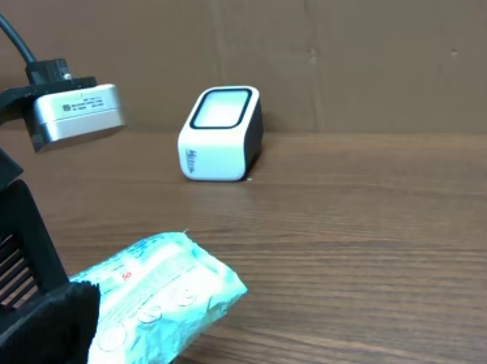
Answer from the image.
(1) Which half of the photo, left or right, would you crop off to keep the pale green packet near (169,288)?
Solution: right
(2) Would the pale green packet near (169,288) get closer to the centre if the camera's view shifted left?
Solution: yes
